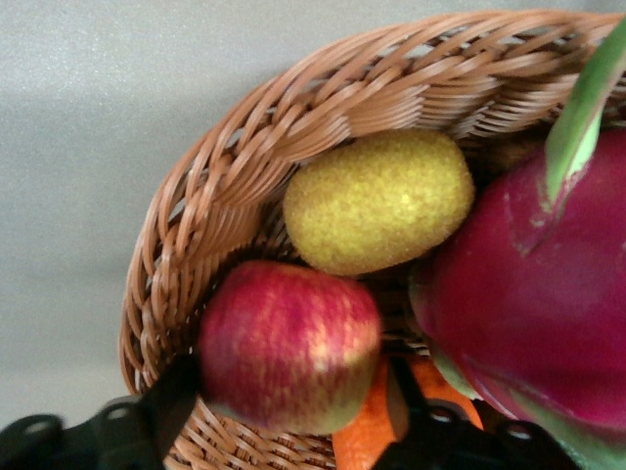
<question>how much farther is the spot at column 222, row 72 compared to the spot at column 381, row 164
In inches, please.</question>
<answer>1.8 inches</answer>
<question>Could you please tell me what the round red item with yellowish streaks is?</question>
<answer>An apple</answer>
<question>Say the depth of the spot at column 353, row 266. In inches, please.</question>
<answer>5.0 inches</answer>
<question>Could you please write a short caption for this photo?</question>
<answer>A robot gripper reaches toward a wicker basket of colourful fruit.</answer>
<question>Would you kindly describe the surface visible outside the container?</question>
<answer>It is a plain, light grey surface.</answer>
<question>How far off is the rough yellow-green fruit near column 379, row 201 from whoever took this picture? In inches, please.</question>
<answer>4.5 inches</answer>
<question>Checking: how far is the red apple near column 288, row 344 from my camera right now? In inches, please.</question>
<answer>4.8 inches</answer>
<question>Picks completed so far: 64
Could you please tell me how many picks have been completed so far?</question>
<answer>So far, 64 picks have been completed.</answer>
